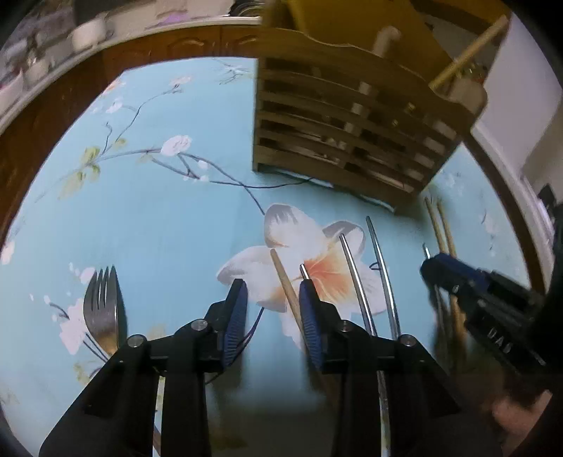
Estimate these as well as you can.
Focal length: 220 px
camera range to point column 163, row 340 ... 0.073 meters
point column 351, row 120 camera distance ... 0.119 meters
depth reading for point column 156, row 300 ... 0.115 meters
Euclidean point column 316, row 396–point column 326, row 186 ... 0.156 meters
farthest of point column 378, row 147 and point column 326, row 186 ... point column 326, row 186
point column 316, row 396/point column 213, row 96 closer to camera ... point column 316, row 396
